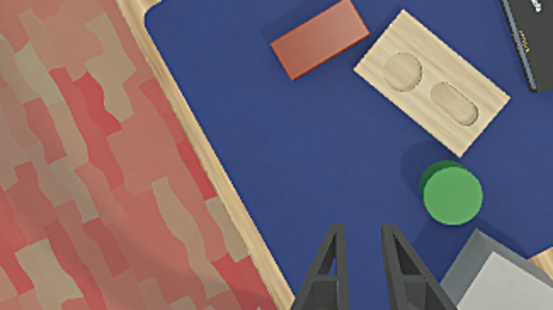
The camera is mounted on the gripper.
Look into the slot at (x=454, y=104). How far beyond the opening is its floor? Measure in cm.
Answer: 0.7
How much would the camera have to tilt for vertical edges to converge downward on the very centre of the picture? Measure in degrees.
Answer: 11
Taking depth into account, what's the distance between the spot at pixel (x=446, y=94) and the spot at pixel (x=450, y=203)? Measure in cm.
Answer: 8.0
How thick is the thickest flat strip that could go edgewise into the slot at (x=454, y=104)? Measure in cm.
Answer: 1.7
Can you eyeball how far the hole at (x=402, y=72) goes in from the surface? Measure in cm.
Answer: 0.6
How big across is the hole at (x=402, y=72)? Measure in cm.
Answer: 2.8
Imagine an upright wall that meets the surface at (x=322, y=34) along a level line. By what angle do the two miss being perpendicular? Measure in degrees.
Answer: 0
